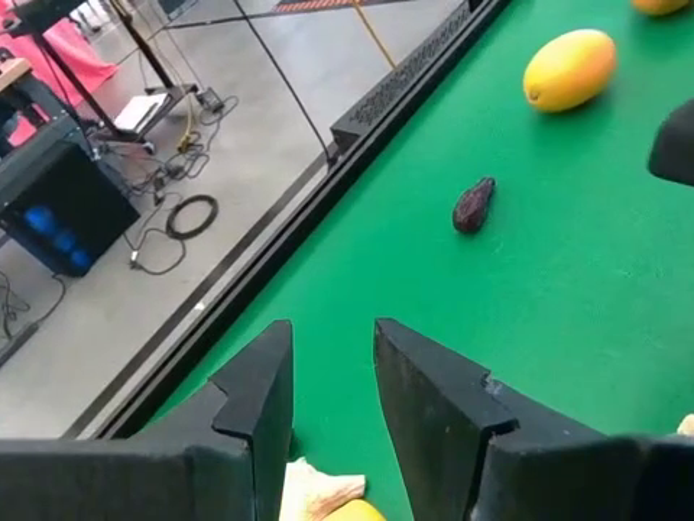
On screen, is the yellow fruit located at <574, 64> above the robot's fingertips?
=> Yes.
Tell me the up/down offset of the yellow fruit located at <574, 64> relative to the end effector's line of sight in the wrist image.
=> The yellow fruit located at <574, 64> is 3.1 in up.
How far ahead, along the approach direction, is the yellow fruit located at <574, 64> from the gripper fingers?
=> 12.1 in more.
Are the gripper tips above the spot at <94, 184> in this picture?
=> No.
